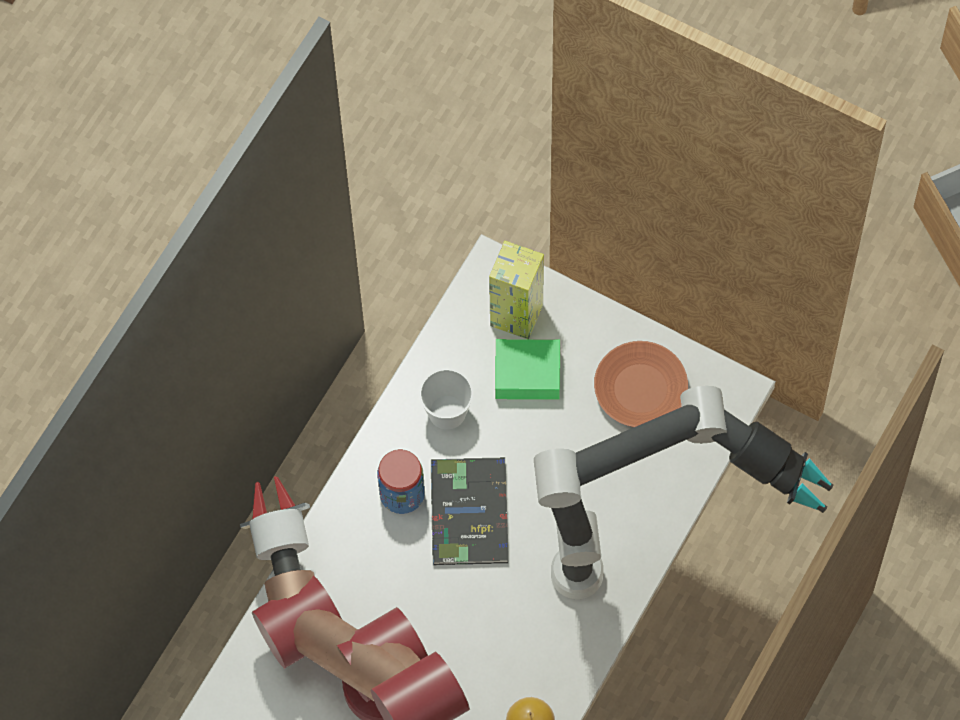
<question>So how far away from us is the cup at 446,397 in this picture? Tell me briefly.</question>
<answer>5.2 meters, roughly.</answer>
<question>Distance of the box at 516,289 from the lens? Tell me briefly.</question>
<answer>Looks like 5.1 meters.</answer>
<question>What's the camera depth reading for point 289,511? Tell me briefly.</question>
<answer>I'd say 4.9 meters.</answer>
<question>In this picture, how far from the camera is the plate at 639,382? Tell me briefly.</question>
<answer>Estimated at 5.2 meters.</answer>
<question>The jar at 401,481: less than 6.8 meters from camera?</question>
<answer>yes</answer>
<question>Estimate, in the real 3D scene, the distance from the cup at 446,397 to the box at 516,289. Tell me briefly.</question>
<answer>About 0.2 meters.</answer>
